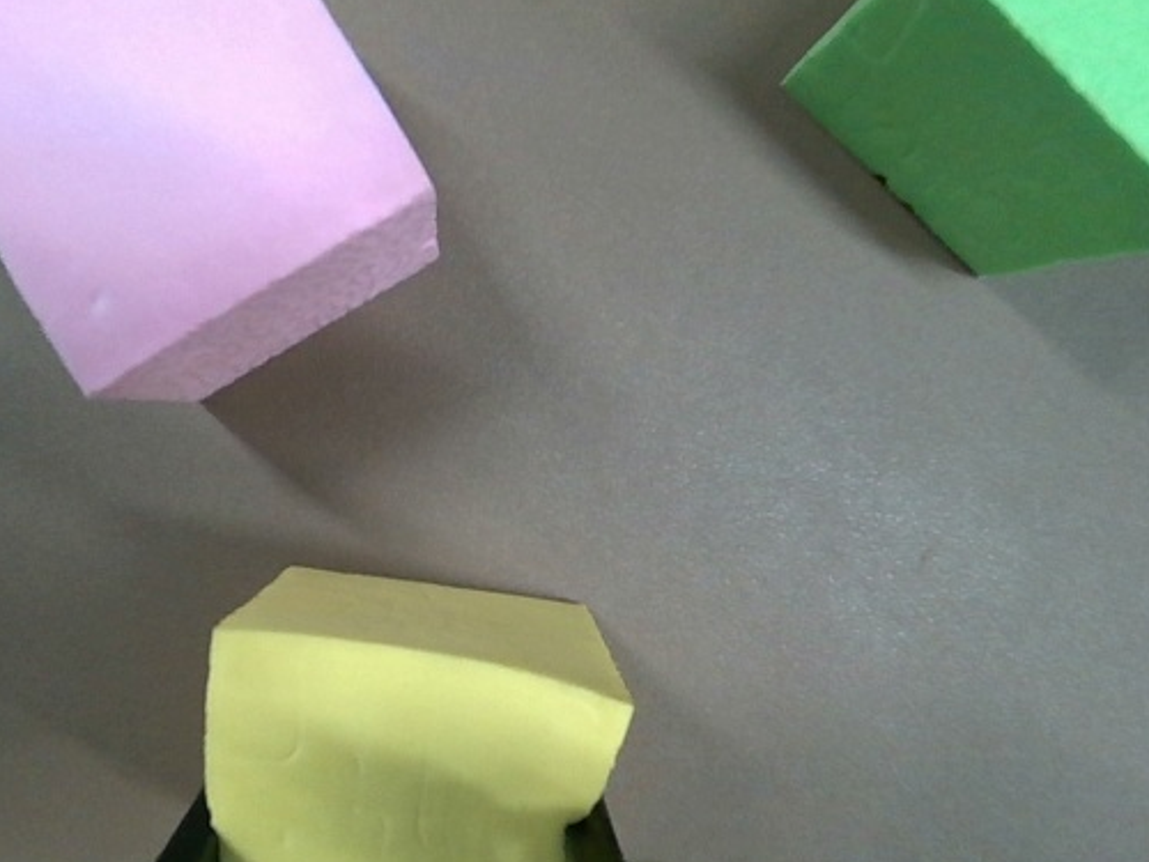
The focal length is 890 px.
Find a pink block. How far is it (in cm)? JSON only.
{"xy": [187, 171], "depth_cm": 12.6}
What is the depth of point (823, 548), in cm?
19.0
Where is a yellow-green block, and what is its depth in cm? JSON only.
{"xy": [412, 739], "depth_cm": 13.1}
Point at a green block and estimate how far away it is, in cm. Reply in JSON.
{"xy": [1009, 74], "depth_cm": 13.4}
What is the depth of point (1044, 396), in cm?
18.8
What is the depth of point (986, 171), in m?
0.16
